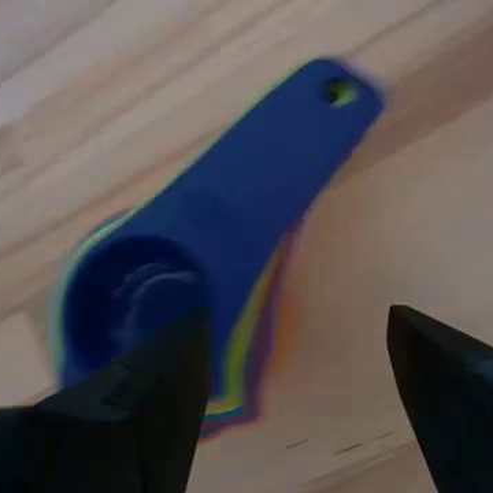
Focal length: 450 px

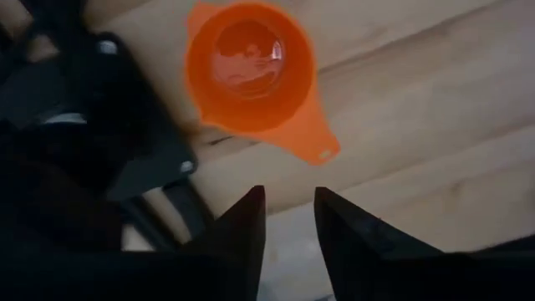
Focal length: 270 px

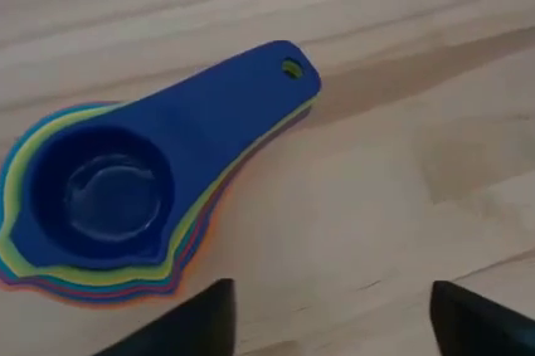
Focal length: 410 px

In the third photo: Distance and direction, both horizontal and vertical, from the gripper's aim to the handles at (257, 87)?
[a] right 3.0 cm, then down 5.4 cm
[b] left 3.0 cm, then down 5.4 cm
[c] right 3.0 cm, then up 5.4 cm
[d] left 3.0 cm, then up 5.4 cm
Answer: d
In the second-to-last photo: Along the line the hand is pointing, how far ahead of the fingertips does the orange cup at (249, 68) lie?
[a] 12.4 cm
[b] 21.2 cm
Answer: a
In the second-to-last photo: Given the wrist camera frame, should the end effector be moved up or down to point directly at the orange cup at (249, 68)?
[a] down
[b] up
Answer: b
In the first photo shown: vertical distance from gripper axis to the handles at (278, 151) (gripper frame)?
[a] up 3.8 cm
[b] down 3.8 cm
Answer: a
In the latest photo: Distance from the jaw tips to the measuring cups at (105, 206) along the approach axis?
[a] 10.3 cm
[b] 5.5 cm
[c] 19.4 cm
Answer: b
